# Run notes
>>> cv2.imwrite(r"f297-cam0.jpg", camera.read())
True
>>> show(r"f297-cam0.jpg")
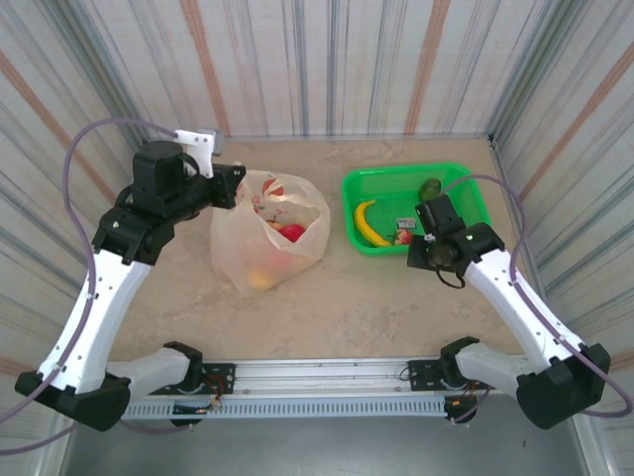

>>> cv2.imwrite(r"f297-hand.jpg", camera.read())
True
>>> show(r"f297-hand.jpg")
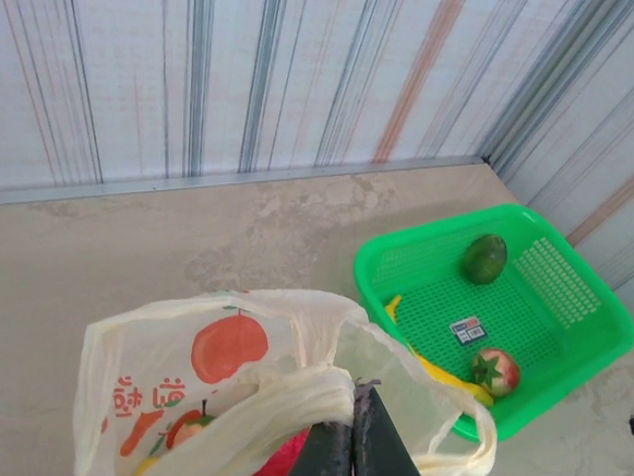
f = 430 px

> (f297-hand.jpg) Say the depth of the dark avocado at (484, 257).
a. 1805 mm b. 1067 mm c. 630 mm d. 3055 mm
c
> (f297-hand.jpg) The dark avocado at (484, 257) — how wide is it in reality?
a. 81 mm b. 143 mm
a
